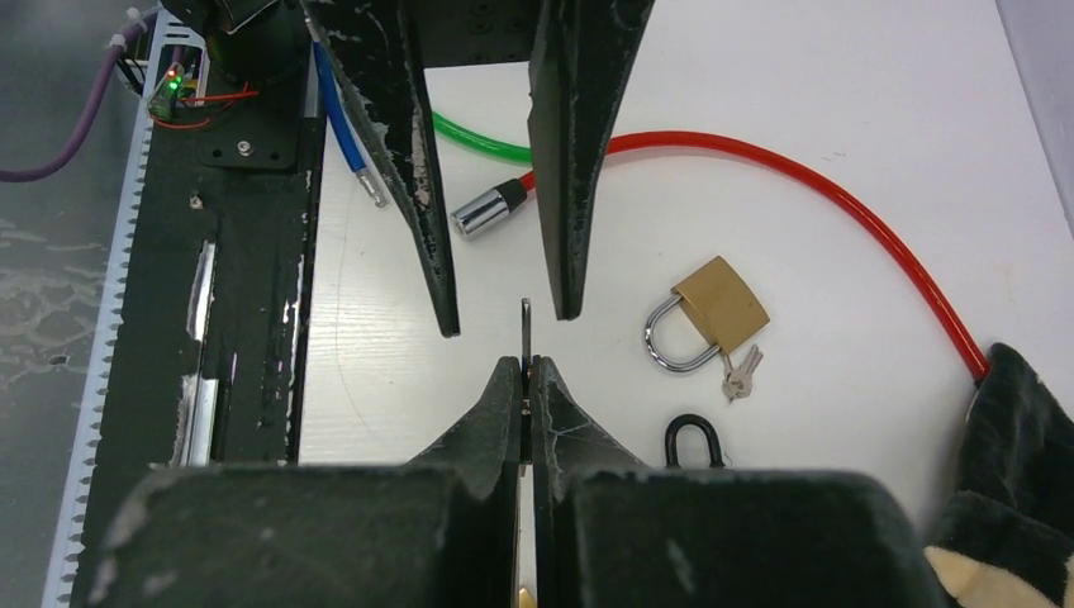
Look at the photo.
Is the small brass padlock @ [713, 297]'s width under 4 cm? Return JSON. Answer: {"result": false}
Give me the longest visible dimension of the small brass padlock @ [713, 297]. (in cm) Roughly is fine. Return JSON. Answer: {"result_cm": 10}
camera to the small brass padlock @ [713, 297] distance pls
(in cm) Roughly is fine. Return JSON. Answer: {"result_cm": 43}
Calculate the distance from the small brass padlock @ [713, 297] to the silver key @ [740, 376]. (in cm) Roughly is fine. Return JSON. Answer: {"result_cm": 7}
